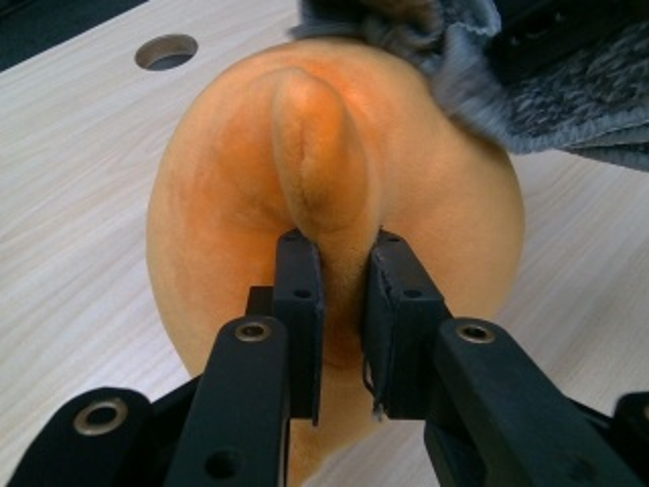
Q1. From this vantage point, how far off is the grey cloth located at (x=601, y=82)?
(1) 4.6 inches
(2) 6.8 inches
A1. 1

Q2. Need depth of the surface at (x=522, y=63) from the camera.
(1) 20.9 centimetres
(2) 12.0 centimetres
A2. 2

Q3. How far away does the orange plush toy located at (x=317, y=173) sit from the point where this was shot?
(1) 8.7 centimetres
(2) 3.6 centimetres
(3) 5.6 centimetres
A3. 1

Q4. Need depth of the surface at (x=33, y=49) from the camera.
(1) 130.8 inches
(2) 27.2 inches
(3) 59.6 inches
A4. 3

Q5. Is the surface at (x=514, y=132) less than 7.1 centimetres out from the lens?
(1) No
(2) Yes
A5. 1

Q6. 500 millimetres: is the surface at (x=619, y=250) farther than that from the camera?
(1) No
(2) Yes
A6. 1

